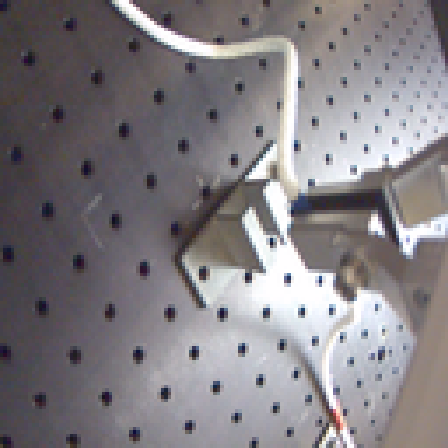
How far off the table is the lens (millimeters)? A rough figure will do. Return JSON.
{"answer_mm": 176}

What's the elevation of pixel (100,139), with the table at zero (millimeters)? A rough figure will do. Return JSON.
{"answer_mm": 0}

